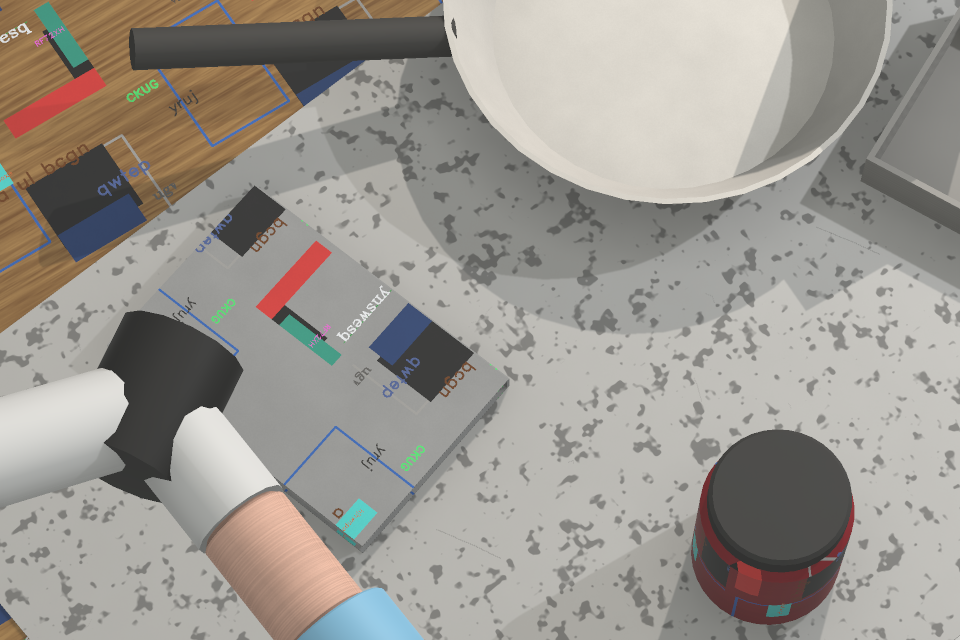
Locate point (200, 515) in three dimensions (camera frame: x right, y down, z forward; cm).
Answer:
(-12.9, 9.0, 164.1)

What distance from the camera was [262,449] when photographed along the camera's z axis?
1828 millimetres

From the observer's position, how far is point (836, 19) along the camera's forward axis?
192.9 centimetres

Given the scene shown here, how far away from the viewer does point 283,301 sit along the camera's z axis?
186.0 centimetres

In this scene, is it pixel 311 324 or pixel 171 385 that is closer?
pixel 171 385

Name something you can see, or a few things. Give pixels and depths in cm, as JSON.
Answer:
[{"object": "jar", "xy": [772, 527], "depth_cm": 172.6}]

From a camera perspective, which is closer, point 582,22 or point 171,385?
point 171,385

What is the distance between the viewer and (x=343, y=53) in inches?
73.73

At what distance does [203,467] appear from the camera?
5.388 ft

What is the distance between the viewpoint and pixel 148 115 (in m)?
1.914

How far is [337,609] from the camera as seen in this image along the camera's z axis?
1.613 m

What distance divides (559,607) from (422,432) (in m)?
0.115

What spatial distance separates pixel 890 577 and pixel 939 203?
20.3cm

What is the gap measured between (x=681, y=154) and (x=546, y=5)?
11.4 centimetres

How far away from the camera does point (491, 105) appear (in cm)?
187.7

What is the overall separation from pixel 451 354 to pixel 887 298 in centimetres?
23.4

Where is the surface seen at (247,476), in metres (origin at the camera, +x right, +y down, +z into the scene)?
(-0.108, 0.073, 1.644)

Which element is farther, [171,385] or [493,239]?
[493,239]
